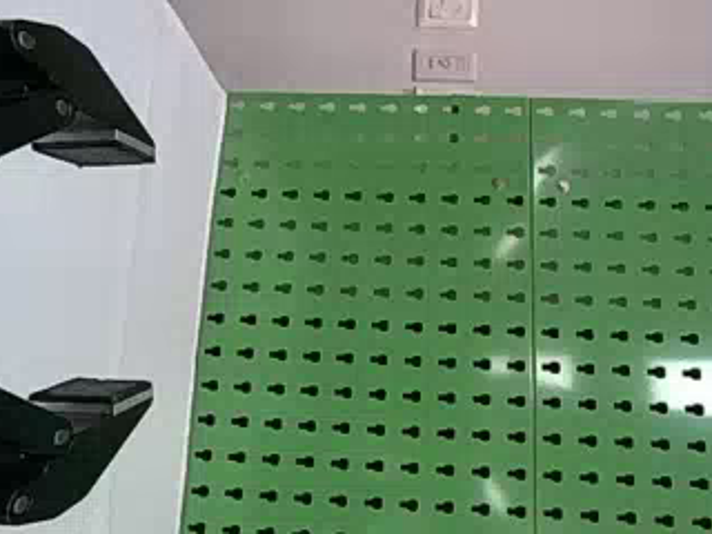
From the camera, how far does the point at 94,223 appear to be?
18.97 inches

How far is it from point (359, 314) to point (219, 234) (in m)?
0.26

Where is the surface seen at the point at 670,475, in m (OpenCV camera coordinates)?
(0.442, 0.292, 0.664)

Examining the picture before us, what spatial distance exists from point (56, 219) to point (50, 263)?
0.04 metres

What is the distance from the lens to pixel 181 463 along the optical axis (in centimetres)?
69.0

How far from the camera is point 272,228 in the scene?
76.1 centimetres

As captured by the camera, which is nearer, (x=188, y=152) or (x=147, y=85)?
(x=147, y=85)

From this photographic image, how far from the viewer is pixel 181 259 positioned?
67.1 centimetres

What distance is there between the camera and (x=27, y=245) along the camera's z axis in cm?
39.9

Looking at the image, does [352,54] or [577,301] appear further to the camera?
[352,54]

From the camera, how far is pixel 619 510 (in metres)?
0.66

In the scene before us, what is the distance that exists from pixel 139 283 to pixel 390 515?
46.2 centimetres

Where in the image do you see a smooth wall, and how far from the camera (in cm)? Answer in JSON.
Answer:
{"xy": [332, 38], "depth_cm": 97.8}

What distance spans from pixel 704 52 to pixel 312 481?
109.2cm

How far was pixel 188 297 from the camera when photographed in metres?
0.70

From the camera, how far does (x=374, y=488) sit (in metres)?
0.68

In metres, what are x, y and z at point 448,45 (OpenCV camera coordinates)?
(0.186, -0.447, 0.968)

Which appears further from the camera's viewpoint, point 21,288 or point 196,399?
point 196,399
